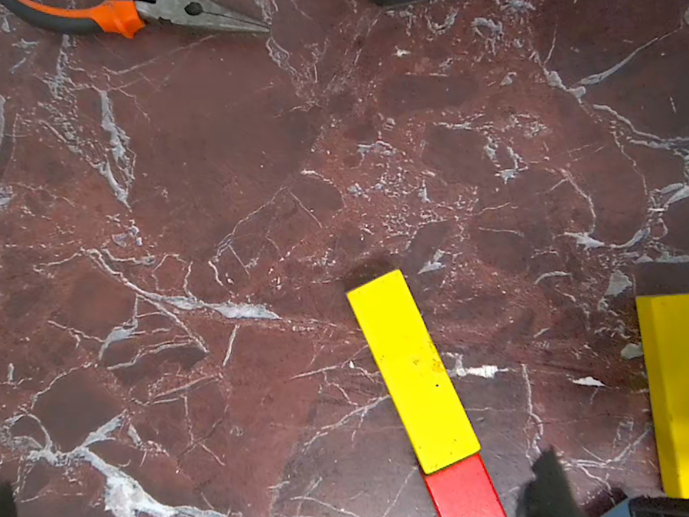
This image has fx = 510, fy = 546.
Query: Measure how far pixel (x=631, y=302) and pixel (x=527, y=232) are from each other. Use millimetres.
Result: Looks like 60 mm.
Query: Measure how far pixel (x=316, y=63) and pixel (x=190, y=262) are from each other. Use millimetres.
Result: Looks like 129 mm.
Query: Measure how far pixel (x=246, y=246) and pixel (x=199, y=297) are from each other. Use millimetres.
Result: Looks like 38 mm.
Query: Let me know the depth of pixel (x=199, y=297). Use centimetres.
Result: It's about 28.0 cm away.
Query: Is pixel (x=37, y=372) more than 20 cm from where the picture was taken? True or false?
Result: True.
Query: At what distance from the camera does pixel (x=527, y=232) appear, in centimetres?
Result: 29.2 cm from the camera.
